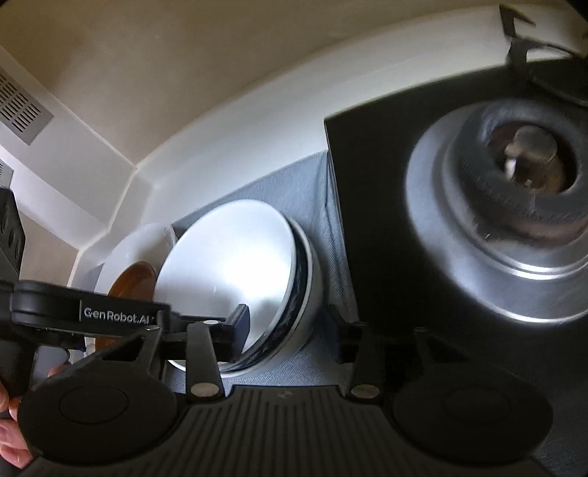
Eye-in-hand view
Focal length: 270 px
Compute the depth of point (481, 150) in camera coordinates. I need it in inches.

about 5.3 inches

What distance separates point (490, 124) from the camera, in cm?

about 13.8 centimeters

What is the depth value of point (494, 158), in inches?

about 5.1 inches

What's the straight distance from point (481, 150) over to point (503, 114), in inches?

about 1.8 inches

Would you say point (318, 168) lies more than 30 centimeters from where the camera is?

no

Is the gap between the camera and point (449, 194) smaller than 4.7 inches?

no

